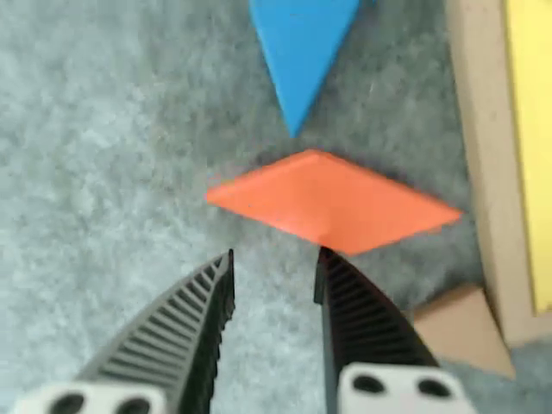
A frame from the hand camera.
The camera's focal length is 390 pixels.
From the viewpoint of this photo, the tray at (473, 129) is 10.6 centimetres away.
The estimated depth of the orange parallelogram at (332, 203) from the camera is 11.2 centimetres.
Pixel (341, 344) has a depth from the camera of 8.5 centimetres.
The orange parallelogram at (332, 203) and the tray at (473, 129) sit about 4.2 centimetres from each other.
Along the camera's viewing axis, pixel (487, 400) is 14.3 centimetres out.
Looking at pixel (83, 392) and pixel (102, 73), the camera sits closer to pixel (83, 392).
